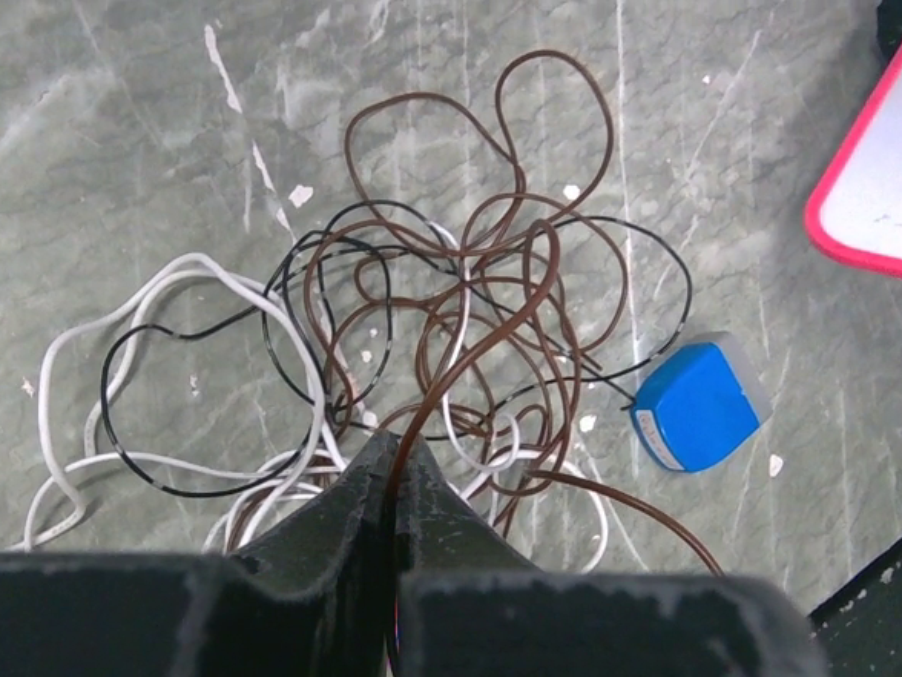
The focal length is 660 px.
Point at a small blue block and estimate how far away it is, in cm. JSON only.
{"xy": [701, 407], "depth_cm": 26.5}
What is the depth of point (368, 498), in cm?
10.0
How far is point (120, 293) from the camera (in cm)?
20.7
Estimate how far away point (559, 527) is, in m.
0.26
